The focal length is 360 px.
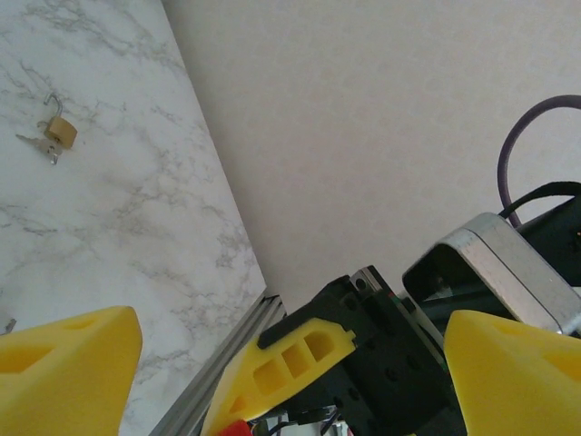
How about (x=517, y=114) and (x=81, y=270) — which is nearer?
(x=81, y=270)

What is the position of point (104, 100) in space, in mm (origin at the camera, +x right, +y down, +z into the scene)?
(-229, -144, 438)

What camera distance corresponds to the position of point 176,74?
2.217 feet

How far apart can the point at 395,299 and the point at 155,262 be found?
1.105 feet

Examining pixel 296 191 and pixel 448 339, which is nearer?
pixel 448 339

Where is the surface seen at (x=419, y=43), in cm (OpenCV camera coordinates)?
(25.5, -33.9, 68.9)

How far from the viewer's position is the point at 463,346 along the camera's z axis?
0.086 meters

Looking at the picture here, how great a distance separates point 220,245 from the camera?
611 mm

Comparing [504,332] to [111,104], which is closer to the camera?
[504,332]

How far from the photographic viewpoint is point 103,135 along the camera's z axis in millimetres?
413

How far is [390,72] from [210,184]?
1.378 feet

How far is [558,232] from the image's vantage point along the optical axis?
171 mm

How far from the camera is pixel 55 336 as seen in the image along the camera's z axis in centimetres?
7.4

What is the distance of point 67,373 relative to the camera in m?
0.067

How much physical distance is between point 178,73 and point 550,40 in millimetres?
697

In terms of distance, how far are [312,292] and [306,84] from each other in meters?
0.447

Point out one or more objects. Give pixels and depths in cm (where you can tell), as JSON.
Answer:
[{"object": "small brass padlock", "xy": [60, 131], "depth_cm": 33.9}, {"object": "aluminium rail", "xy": [218, 371]}, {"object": "plain wall", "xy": [381, 118], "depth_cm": 72.0}]

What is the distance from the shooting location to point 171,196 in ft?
1.675
